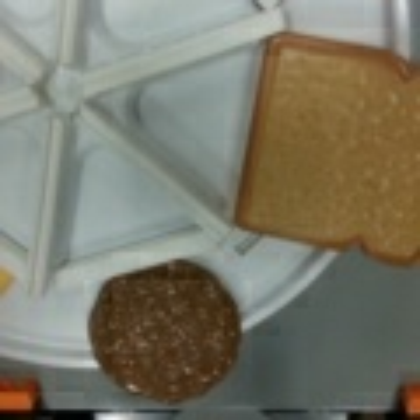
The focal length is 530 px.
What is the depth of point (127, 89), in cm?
21.5
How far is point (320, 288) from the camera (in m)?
0.344
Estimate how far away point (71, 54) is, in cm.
19.8
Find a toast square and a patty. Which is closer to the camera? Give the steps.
Toast square: pixel (327, 148), depth ~ 21.1 cm
Patty: pixel (166, 330), depth ~ 25.5 cm
Depths: 21.1 < 25.5
Closer: toast square
